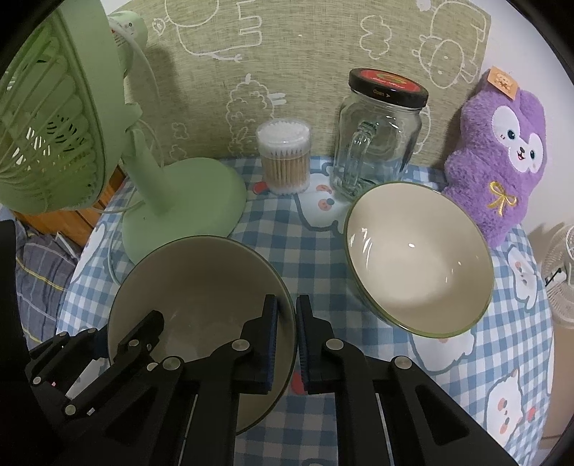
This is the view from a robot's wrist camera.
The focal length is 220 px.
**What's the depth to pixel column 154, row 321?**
134 mm

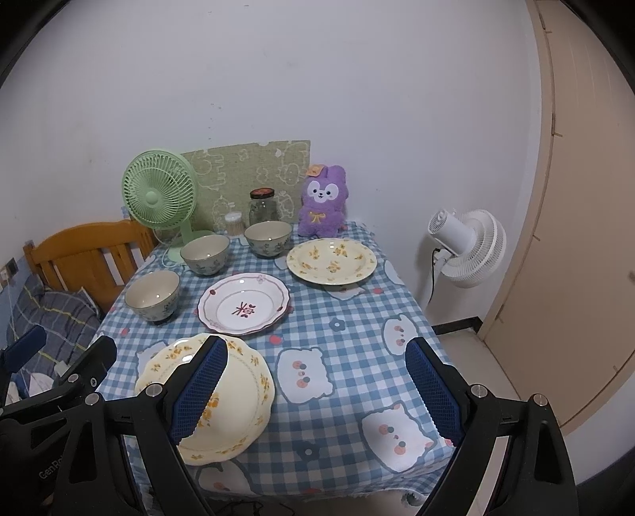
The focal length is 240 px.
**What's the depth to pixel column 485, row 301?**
1188 mm

